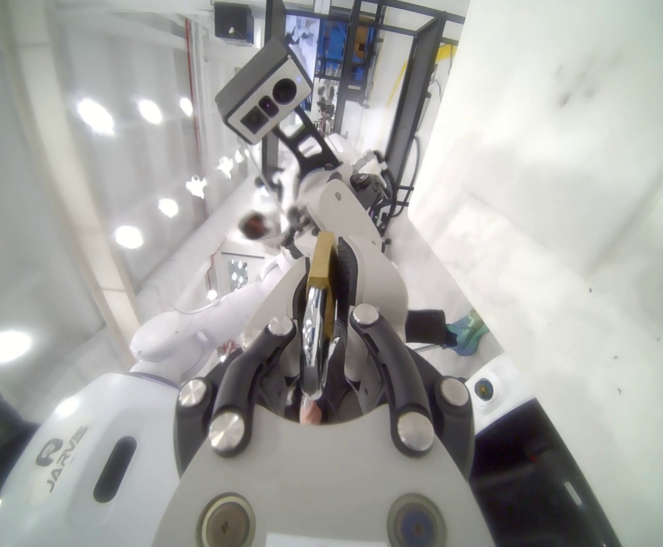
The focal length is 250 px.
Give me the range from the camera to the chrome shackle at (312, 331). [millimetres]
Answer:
90mm
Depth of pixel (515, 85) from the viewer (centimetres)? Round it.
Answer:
26cm
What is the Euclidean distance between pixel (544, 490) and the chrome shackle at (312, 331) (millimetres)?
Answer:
740mm
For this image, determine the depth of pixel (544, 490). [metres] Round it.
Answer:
0.46m
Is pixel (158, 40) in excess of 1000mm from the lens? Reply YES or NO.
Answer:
YES
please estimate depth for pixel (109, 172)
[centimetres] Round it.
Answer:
309cm
